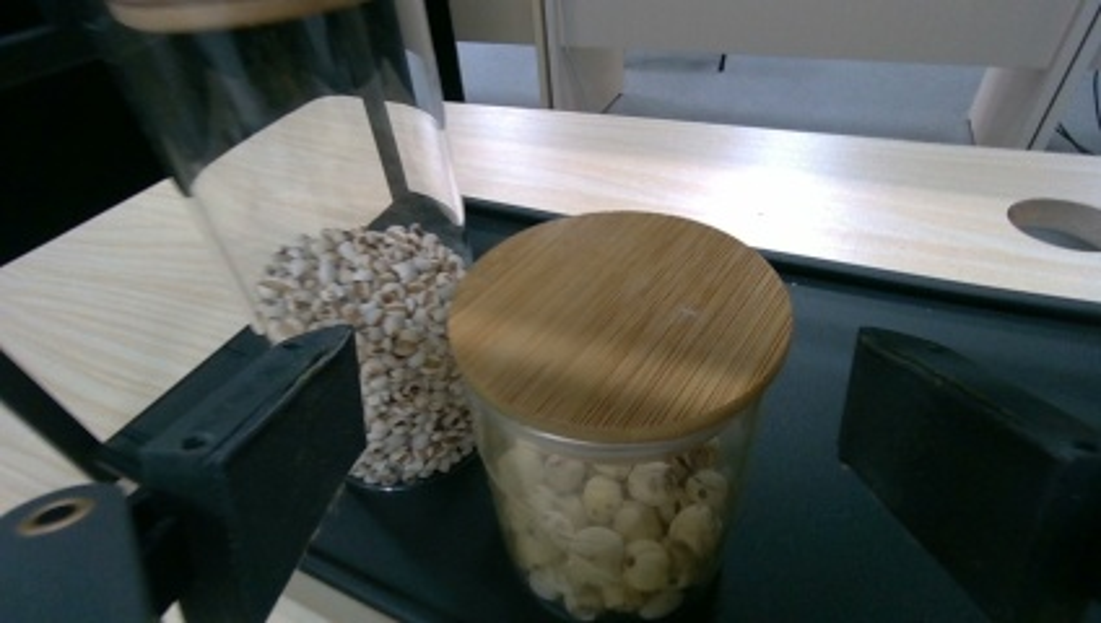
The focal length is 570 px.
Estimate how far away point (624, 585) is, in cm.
13.6
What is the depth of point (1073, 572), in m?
0.06
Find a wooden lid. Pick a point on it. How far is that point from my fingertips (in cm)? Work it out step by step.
Where the fingertips would meet: at (594, 344), depth ≈ 11.2 cm
Wooden lid: at (621, 320), depth ≈ 12.4 cm
Ahead = object depth - fingertip depth = 12.4 - 11.2 = 1.2 cm
Right of the fingertips ≈ 0.7 cm
Down from the fingertips ≈ -0.5 cm
Straight-line distance = √(ahead² + right² + down²) = √(1.2² + 0.7² + (-0.5)²) = 1.5 cm
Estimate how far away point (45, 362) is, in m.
0.27
